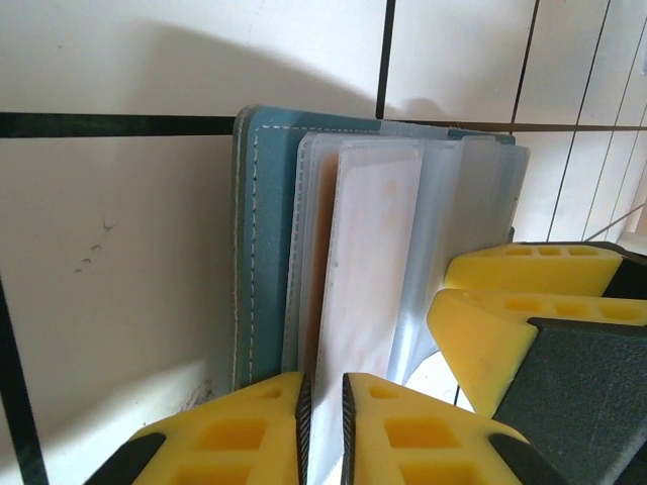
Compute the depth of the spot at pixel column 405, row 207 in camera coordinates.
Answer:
5 in
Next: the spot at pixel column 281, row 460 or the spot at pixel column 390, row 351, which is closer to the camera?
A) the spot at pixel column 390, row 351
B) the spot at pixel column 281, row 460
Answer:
B
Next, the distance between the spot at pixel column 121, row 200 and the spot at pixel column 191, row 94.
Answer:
1 in
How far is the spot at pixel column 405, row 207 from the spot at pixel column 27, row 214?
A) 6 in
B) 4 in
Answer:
B
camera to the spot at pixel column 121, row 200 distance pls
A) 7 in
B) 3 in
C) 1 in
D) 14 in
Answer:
B
